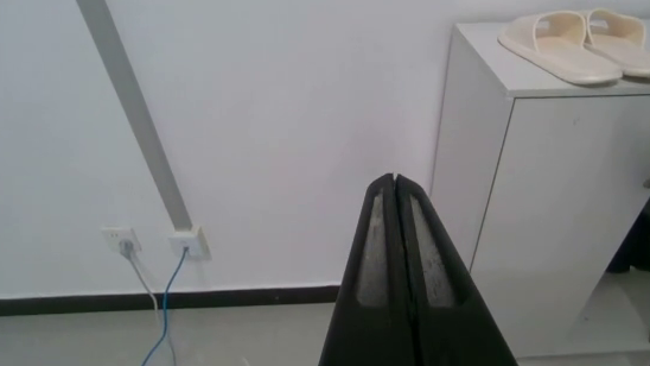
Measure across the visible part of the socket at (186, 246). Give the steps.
Actual size: about 6.8 cm
Opposite edges: (173, 250), (205, 241)
Size in pixels = sqrt((205 - 173)^2 + (250 - 241)^2) = 33 px
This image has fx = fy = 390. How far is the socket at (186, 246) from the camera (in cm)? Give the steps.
Distance = focal length * actual size / size in pixels = 390 * 6.8 / 33 = 80.4 cm
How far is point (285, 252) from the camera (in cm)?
80.8
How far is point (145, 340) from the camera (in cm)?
83.8
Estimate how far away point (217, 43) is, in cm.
54.6
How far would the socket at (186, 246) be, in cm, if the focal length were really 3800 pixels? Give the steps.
Distance = focal length * actual size / size in pixels = 3800 * 6.8 / 33 = 783.0 cm
